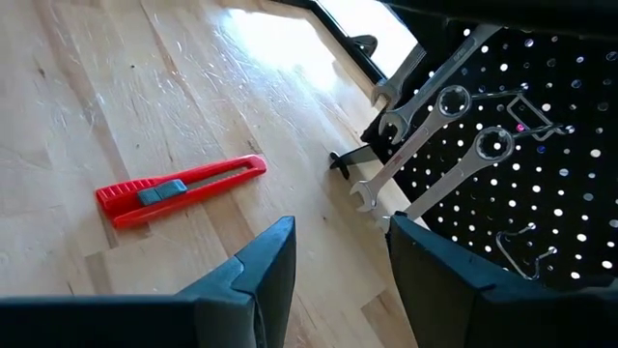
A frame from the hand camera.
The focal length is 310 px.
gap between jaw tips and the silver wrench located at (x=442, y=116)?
approx 14.2 cm
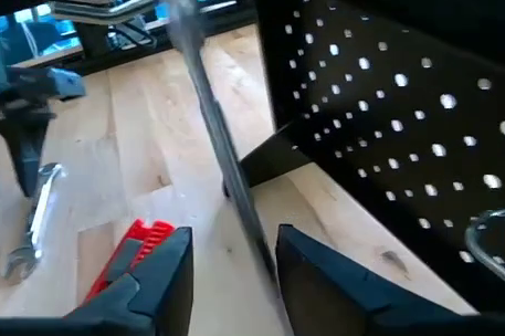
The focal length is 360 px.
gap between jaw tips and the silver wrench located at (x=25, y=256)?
approx 23.8 cm
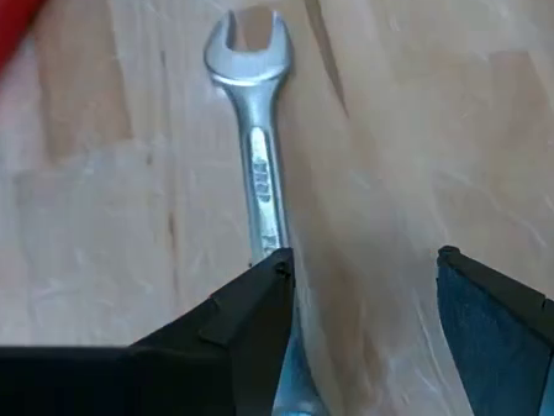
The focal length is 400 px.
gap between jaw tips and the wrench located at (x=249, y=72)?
approx 7.4 cm
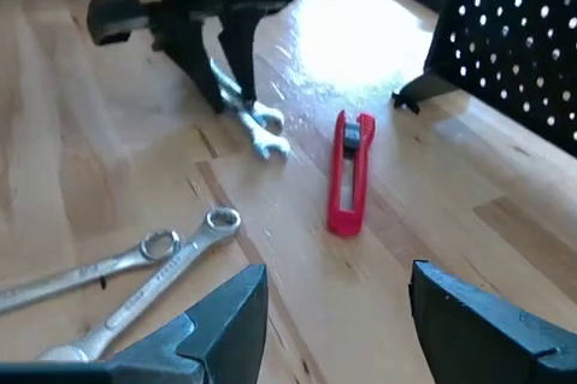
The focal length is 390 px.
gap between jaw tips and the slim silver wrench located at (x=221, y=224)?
approx 16.0 cm
